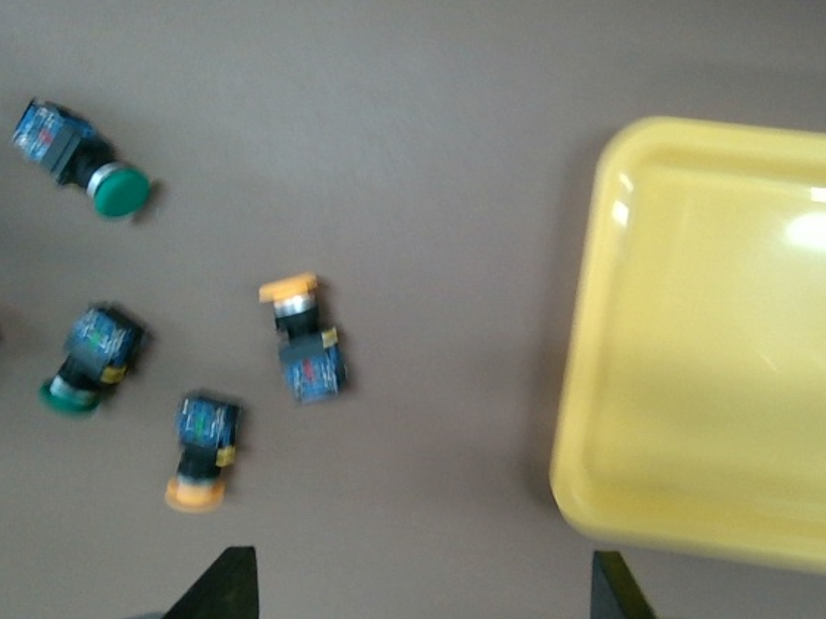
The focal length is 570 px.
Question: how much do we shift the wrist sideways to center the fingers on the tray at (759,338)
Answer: I'd say 20.4 cm to the right.

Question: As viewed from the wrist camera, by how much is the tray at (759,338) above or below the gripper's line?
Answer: 4.6 cm up relative to the gripper axis.

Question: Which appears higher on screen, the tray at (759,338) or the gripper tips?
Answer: In the photo, the tray at (759,338) appears higher than the gripper tips.

